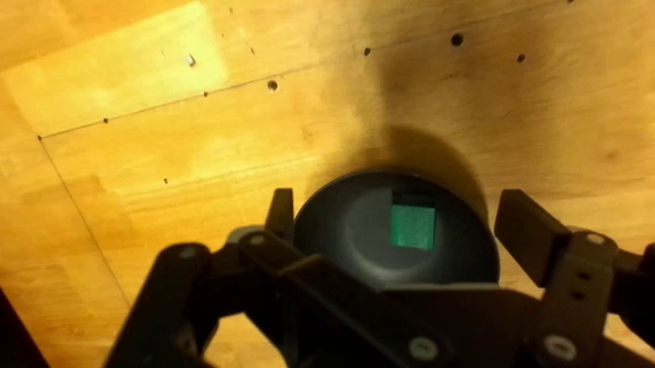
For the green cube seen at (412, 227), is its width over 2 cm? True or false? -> true
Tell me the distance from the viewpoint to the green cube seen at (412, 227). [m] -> Maybe 0.344 m.
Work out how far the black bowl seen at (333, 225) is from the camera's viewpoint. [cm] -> Estimated at 37.2 cm.
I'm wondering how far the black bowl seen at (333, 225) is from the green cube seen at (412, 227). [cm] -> Straight line: 7.8 cm.
